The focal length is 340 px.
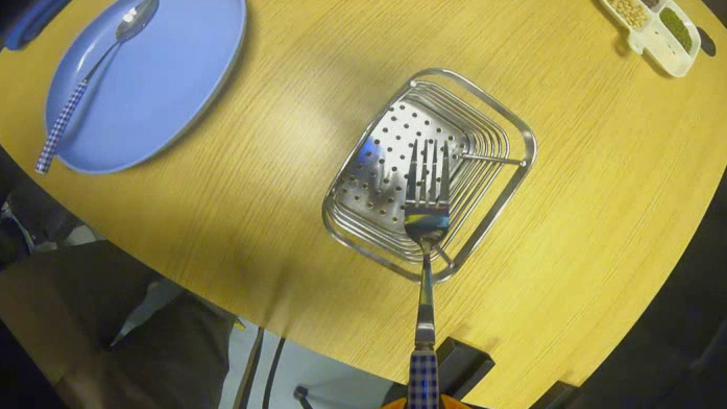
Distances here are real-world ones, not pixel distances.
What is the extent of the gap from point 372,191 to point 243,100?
0.137 metres

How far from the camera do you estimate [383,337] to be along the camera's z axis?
11.04 inches

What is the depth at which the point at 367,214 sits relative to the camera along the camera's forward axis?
10.04 inches

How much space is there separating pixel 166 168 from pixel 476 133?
0.846ft

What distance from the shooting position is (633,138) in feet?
0.814

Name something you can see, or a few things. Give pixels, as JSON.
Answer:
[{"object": "wire cutlery holder", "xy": [502, 139]}, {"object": "spoon", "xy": [70, 111]}, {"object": "blue plate", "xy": [167, 88]}, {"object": "small white divided dish", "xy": [650, 21]}, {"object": "fork", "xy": [425, 294]}]

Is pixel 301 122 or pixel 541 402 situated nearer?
pixel 301 122

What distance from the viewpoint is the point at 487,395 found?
0.288 m

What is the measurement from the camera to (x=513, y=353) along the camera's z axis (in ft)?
0.929

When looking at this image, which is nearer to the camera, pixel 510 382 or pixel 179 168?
pixel 179 168

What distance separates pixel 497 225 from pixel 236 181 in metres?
0.217

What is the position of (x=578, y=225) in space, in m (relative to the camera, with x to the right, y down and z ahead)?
(0.195, 0.016, 0.263)

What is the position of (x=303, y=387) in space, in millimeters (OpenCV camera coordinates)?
(-245, 712, 1000)

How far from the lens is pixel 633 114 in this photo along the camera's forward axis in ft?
0.801

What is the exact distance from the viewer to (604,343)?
11.29 inches

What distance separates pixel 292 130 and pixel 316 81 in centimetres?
4.8

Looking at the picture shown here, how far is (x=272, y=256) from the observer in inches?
10.45
